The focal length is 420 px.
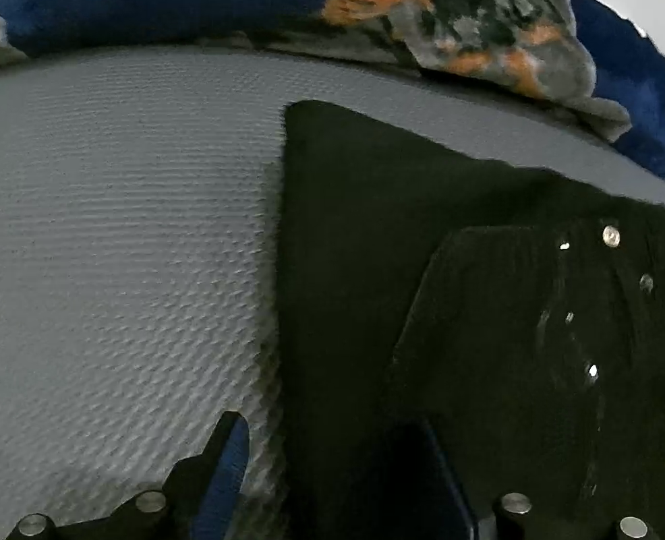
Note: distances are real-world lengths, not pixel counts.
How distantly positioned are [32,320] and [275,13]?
0.261m

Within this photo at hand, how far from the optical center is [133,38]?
0.266m

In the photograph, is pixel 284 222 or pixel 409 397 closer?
pixel 409 397

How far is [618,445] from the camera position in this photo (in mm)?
117

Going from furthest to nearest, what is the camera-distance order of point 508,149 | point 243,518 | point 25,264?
point 508,149 → point 25,264 → point 243,518

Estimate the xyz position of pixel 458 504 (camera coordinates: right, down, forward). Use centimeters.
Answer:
(2.6, 4.7, 7.4)

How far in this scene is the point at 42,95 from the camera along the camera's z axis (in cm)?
21.4

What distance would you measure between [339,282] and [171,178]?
0.319 feet

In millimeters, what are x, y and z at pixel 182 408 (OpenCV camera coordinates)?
(-48, 44, 123)

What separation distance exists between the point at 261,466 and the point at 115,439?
48mm

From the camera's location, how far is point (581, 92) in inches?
11.83

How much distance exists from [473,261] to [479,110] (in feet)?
0.595

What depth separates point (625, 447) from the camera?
0.117 metres

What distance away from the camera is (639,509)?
0.337ft

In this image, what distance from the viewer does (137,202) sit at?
0.559 feet

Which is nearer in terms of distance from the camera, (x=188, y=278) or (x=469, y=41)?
(x=188, y=278)

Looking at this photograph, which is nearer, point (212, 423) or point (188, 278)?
point (212, 423)

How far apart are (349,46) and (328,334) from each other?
0.820ft

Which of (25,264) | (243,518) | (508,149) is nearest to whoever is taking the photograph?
(243,518)

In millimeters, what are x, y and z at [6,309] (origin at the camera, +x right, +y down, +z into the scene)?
(-129, 12, 129)

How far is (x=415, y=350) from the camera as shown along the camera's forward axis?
13.0cm

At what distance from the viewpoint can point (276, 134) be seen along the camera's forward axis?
0.212 metres

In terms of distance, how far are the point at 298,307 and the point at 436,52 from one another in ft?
0.844
